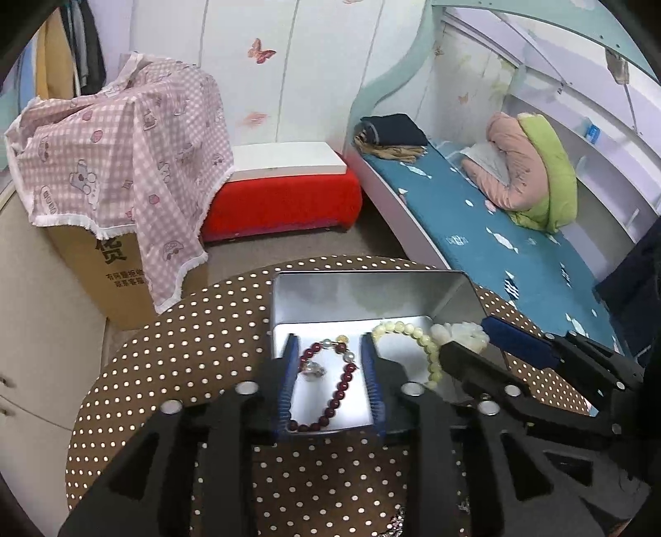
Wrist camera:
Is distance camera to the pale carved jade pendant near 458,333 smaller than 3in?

nope

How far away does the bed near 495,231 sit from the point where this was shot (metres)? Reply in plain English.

Along the camera's viewing axis, the bed near 495,231 is 0.912m out.

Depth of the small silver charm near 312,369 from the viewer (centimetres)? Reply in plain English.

The depth of the small silver charm near 312,369 is 17.8cm.

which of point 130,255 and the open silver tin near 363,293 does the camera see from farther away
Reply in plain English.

Between point 130,255 and the open silver tin near 363,293, the greater distance from the camera belongs to point 130,255.

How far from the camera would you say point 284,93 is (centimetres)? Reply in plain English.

Seen from the camera, point 284,93 lies at a depth of 98.6cm.

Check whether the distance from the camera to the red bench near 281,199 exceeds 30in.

yep

